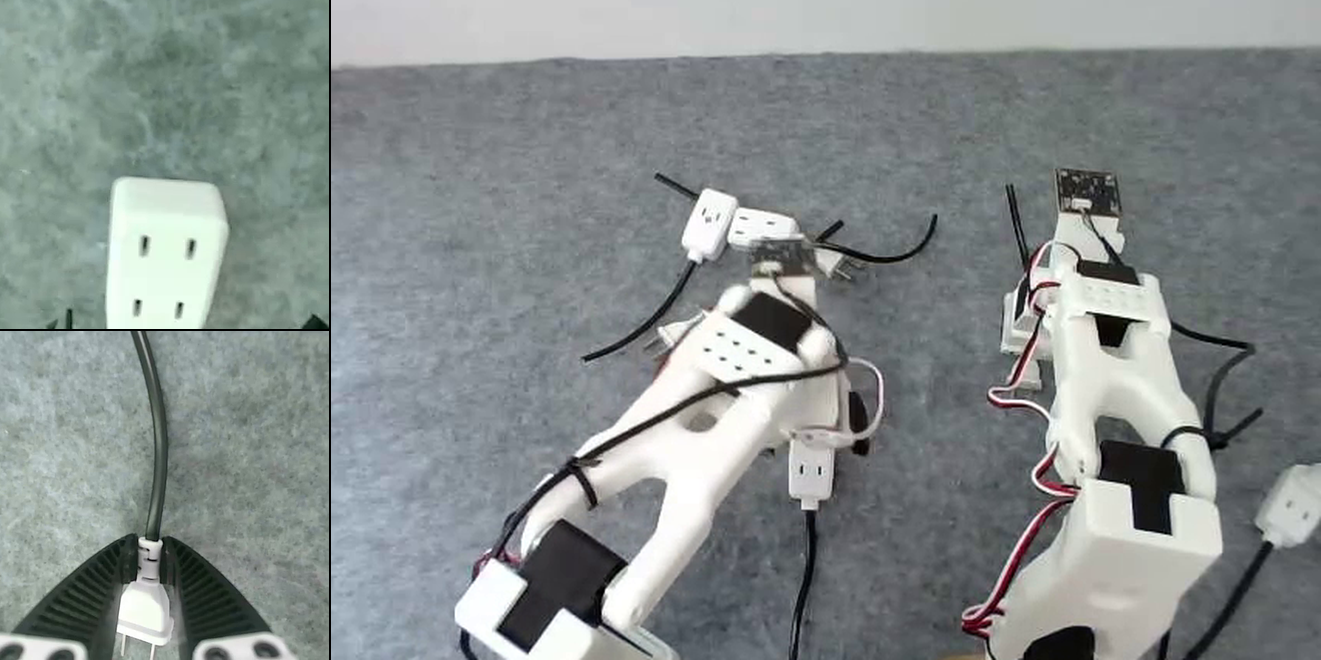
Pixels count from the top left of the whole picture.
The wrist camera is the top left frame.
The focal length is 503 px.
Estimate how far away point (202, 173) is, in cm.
14.8
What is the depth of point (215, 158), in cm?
14.7
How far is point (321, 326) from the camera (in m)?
0.118
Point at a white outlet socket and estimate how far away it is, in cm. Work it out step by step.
Position in the image: (164, 263)
Endpoints: (106, 261), (219, 268)
Apparent size = √((219 - 106)² + (268 - 261)²) = 113 px
True size ≈ 3.0 cm
Distance from the camera = focal length · true size / apparent size = 503 · 3.0 / 113 = 13.4 cm
